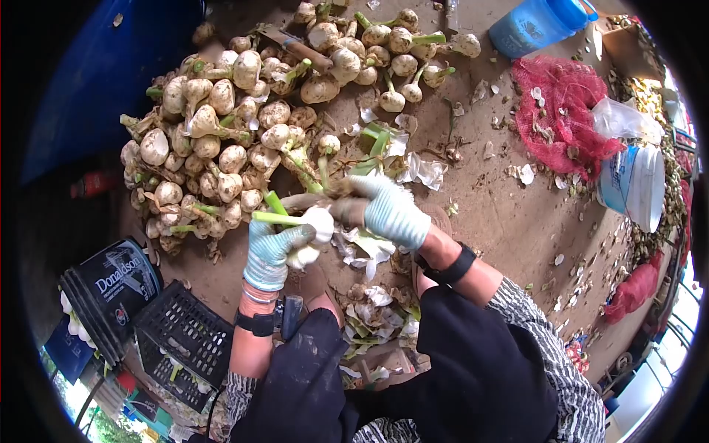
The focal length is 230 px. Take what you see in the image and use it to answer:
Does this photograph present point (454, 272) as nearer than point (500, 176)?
Yes

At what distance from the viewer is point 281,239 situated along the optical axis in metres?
0.254

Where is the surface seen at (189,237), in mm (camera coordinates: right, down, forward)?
(-438, 16, 455)

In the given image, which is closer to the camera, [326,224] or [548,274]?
[326,224]

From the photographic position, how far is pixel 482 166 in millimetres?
433

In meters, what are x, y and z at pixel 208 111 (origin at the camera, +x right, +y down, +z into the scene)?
(-0.222, -0.172, 0.238)

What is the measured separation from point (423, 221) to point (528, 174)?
0.389m

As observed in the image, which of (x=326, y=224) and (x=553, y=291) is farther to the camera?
(x=553, y=291)

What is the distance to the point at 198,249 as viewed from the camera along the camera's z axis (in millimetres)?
476

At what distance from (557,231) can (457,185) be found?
0.389m

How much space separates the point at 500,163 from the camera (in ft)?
1.402

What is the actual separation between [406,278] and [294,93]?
45.1 cm

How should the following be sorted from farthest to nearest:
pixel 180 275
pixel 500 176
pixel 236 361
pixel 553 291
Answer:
1. pixel 553 291
2. pixel 180 275
3. pixel 500 176
4. pixel 236 361

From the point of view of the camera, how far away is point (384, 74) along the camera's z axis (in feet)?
1.189

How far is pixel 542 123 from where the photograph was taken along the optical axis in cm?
38.1

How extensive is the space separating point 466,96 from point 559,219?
17.42 inches

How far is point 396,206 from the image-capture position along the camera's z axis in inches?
9.89

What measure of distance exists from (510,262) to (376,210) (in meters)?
0.470

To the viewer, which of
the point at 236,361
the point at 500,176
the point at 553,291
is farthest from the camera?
the point at 553,291

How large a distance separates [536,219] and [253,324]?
664 mm

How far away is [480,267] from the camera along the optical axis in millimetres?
262

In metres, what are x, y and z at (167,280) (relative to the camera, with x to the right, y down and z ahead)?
(-0.616, 0.155, 0.507)

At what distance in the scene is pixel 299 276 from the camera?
465 millimetres
